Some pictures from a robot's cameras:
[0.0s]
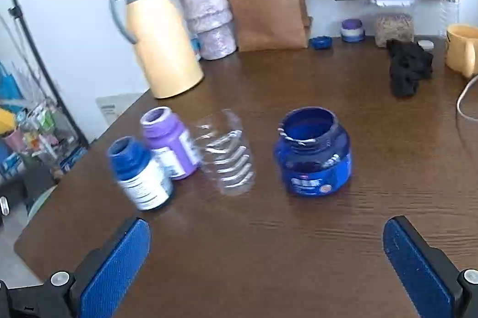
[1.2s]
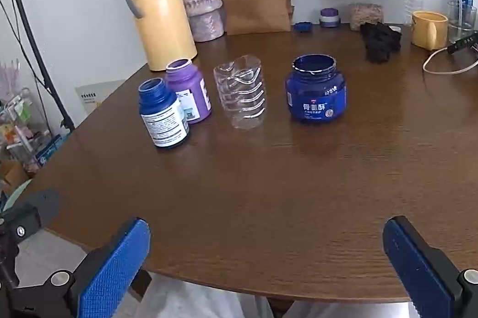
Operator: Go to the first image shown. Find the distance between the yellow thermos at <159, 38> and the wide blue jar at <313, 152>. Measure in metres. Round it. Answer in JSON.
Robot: {"result_m": 0.46}
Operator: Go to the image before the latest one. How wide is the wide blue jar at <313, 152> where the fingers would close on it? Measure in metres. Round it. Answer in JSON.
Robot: {"result_m": 0.08}
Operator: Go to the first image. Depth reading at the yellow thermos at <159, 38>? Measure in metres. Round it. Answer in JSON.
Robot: {"result_m": 0.57}
